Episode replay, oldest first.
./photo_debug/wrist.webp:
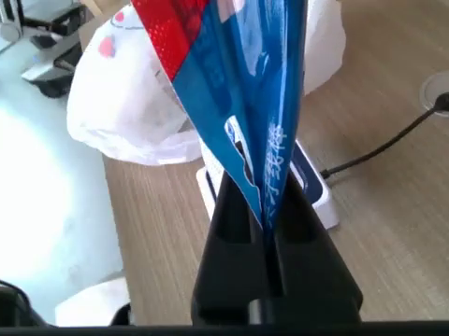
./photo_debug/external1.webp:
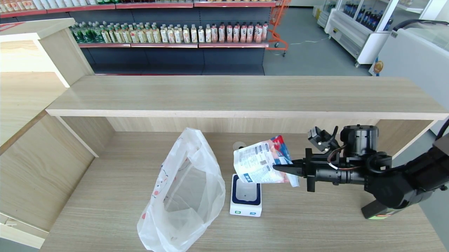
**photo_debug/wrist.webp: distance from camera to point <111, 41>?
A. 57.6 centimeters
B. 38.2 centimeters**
B

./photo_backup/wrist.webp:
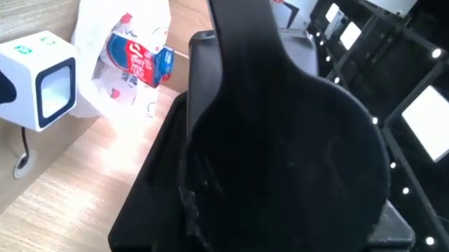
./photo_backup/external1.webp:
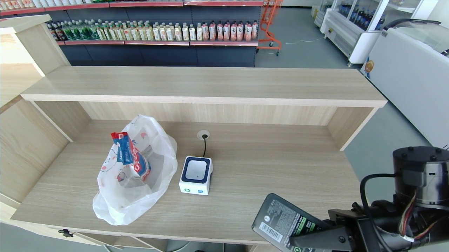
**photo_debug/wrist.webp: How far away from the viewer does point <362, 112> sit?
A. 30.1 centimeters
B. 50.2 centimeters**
A

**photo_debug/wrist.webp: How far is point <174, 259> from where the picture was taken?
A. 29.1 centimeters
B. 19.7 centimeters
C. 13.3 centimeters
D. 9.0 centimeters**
A

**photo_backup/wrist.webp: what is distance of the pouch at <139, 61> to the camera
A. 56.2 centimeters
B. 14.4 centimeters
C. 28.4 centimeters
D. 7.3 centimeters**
A

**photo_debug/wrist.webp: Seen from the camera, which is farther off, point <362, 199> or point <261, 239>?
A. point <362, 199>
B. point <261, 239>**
A

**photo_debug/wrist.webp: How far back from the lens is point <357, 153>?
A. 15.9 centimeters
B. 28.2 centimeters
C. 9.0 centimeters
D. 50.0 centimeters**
B

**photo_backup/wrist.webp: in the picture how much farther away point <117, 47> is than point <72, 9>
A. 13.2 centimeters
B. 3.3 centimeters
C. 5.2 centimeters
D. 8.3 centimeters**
A

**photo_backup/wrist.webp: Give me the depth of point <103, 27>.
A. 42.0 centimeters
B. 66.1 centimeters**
A

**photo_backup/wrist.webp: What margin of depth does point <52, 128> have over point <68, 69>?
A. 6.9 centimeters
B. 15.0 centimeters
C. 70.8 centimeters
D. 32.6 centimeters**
B

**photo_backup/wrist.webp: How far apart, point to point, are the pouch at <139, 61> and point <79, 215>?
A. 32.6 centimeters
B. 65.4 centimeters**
A

